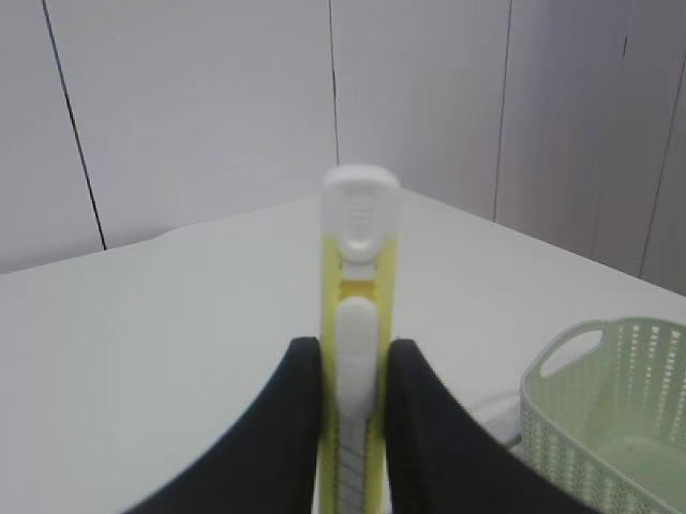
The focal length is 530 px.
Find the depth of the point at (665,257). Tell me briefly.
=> Depth: 149.6 centimetres.
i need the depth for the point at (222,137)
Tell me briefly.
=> Maybe 81.1 centimetres.
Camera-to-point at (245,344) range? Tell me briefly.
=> Its depth is about 51.8 centimetres.
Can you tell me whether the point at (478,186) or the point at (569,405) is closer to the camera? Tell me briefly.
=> Looks like the point at (569,405).
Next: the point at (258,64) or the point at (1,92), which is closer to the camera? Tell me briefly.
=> The point at (1,92) is nearer.
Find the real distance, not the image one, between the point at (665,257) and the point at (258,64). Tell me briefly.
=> Around 128.3 centimetres, point to point.
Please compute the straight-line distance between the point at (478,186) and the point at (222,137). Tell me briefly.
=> They're about 59.1 centimetres apart.
